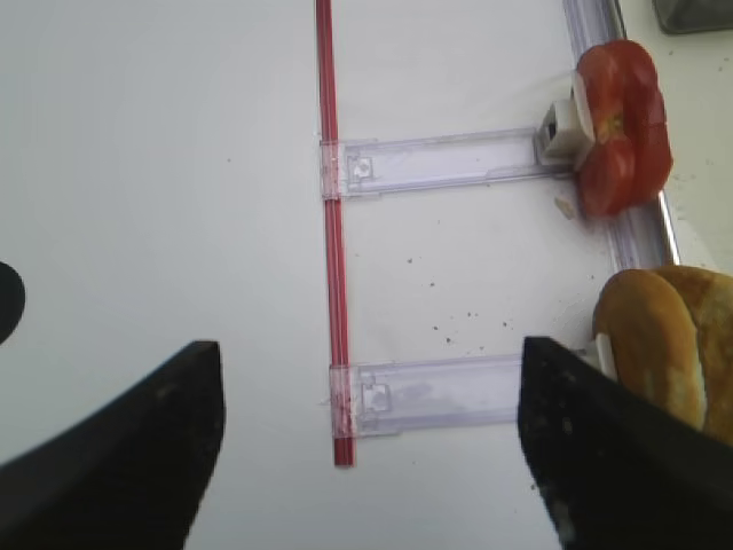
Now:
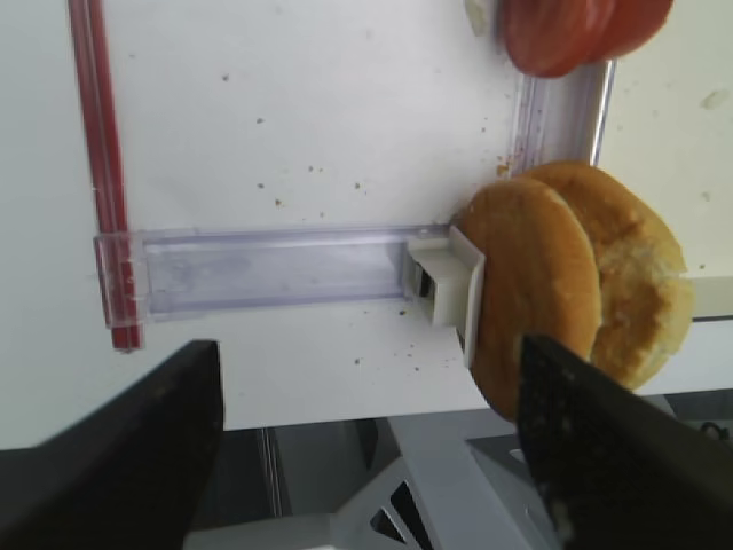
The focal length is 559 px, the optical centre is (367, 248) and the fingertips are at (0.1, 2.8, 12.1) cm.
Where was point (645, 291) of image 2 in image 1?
out of view
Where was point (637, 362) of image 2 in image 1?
out of view
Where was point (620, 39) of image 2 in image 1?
[648, 179]
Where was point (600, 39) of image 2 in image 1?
[635, 178]
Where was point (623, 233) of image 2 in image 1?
[704, 289]
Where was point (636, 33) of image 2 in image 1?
[656, 172]
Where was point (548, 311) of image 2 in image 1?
[652, 331]
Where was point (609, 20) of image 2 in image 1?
[634, 168]
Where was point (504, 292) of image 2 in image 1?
[627, 349]
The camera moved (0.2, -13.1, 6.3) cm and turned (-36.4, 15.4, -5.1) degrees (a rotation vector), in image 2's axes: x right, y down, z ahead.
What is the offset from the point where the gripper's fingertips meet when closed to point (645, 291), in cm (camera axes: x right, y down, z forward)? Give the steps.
Same point in image 1: out of view, so can't triangulate
Depth ~ 18.1 cm
Right of the camera = (x - centre x) * depth / focal length = (645 - 367) * 18.1 / 559 = 9.0 cm
Down from the camera = (y - centre y) * depth / focal length = (291 - 248) * 18.1 / 559 = 1.4 cm
Offset = (right, down, depth) - fingertips = (9.0, 1.4, 18.1) - (0.1, 2.8, 12.1) = (8.9, -1.4, 6.0) cm
If I closed now, would that point be between the fingertips? no
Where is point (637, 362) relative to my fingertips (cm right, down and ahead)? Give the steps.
Same point in image 1: out of view, so can't triangulate
Depth ~ 18.7 cm
Right of the camera = (x - centre x) * depth / focal length = (637 - 367) * 18.7 / 559 = 9.0 cm
Down from the camera = (y - centre y) * depth / focal length = (362 - 248) * 18.7 / 559 = 3.8 cm
Offset = (right, down, depth) - fingertips = (9.0, 3.8, 18.7) - (0.1, 2.8, 12.1) = (8.9, 1.0, 6.6) cm
If I closed now, would that point be between the fingertips? no
